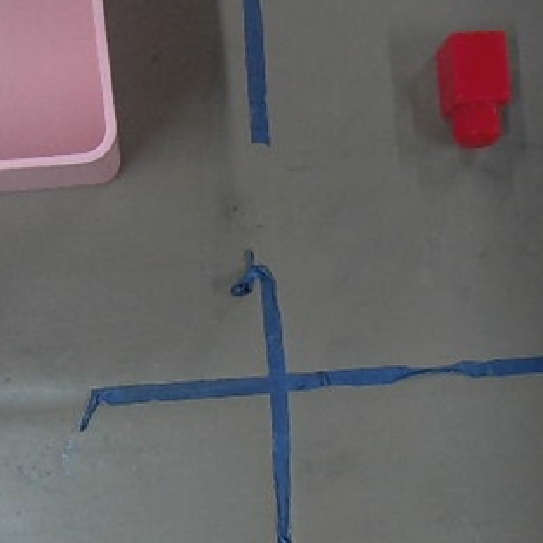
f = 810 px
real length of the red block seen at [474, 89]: 6.0 centimeters
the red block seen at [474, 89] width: 4.1 centimeters
